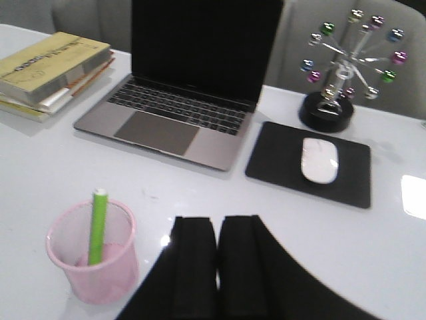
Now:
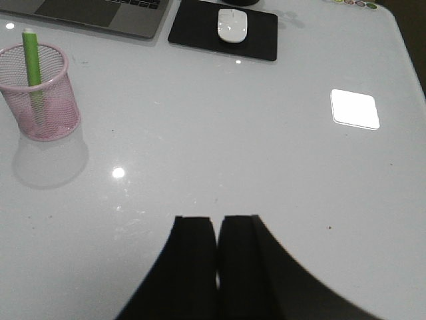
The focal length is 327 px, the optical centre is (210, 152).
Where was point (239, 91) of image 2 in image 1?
[327, 251]
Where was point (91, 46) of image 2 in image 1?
[164, 176]
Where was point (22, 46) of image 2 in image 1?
[90, 204]
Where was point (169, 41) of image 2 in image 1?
[246, 174]
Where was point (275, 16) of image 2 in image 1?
[368, 148]
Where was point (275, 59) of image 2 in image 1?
[369, 205]
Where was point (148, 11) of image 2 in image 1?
[227, 138]
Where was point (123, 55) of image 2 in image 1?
[195, 190]
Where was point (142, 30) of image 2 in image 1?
[218, 160]
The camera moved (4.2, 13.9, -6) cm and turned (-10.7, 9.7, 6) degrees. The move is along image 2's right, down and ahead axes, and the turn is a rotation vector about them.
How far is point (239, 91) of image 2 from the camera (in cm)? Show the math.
In image 1: (327, 251)
Lens distortion: small
With the camera's turn undone = (327, 251) rotated by (10.7, -9.7, -6) degrees = (270, 175)
Disparity in y = 175 - 91 = 84 px
Pixels from centre = 175 - 152 = 23 px
Depth = (focal length · move down - pixels from centre · move ahead) / disparity = (327 · 13.9 - 23 · (-6)) / 84 = (4545.3 - (-138)) / 84 = 4683.3 / 84 = 55.8 cm
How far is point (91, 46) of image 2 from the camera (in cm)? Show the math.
In image 1: (164, 176)
Lens distortion: small
With the camera's turn undone = (164, 176) rotated by (10.7, -9.7, -6) degrees = (105, 122)
Disparity in y = 122 - 46 = 76 px
Pixels from centre = 122 - 152 = -30 px
Depth = (focal length · move down - pixels from centre · move ahead) / disparity = (327 · 13.9 - (-30) · (-6)) / 76 = (4545.3 - 180) / 76 = 4365.3 / 76 = 57.4 cm
